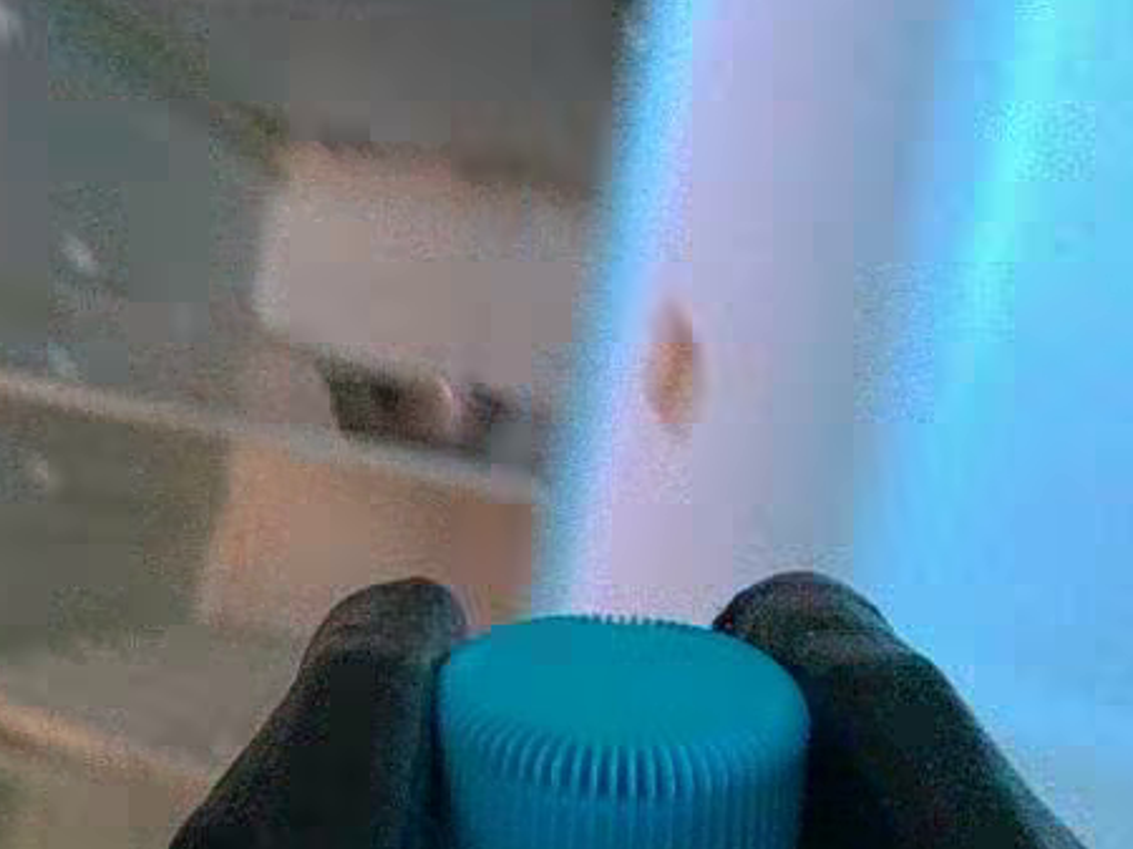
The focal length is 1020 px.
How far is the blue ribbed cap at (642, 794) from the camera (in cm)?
7.1
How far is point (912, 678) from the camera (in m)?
0.073
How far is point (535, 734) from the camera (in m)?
0.069
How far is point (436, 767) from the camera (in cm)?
7.4
